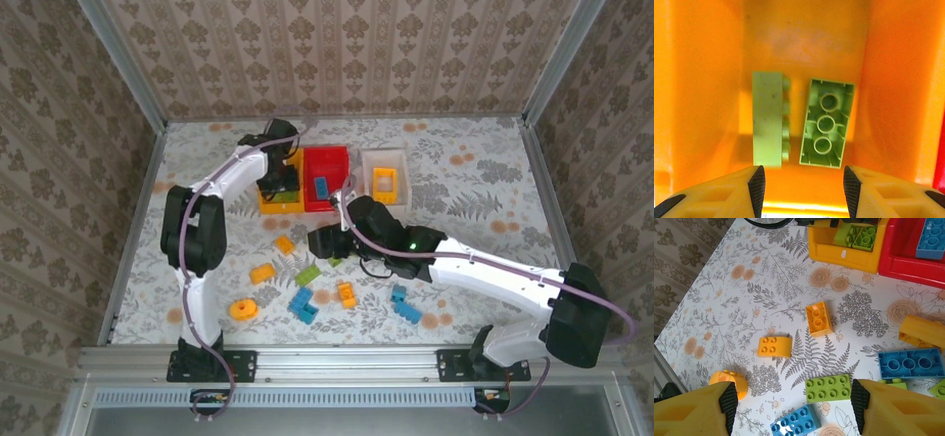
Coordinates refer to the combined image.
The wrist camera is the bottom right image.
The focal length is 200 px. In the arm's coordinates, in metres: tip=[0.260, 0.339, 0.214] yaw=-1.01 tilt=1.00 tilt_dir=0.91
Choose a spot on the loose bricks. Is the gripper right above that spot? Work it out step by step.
Loose bricks: at (819, 318)
Going straight down, the gripper lands at: (865, 404)
Error right in the picture ≈ -0.043 m
Error up in the picture ≈ 0.120 m
Picture right, in the arm's axes = (cos(yaw), sin(yaw)) = (cos(-1.01), sin(-1.01)) = (0.532, -0.847)
Picture up, in the arm's axes = (-sin(yaw), cos(yaw)) = (0.847, 0.532)
Move = error right × picture right + error up × picture up = -0.043 × (0.532, -0.847) + 0.120 × (0.847, 0.532) = (0.079, 0.100) m
Goal = tip + move = (0.260, 0.339) + (0.079, 0.100) = (0.339, 0.439) m
Distance to move = √(0.079² + 0.100²) = 0.127 m
Lined up (within 0.02 m)? 0.127 ≥ 0.02, so no
